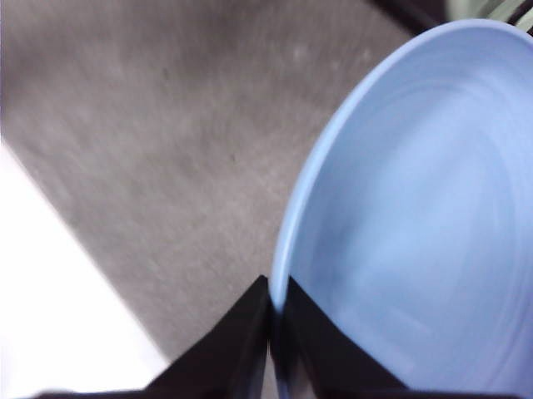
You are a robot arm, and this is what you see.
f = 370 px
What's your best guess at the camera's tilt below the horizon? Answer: 72 degrees.
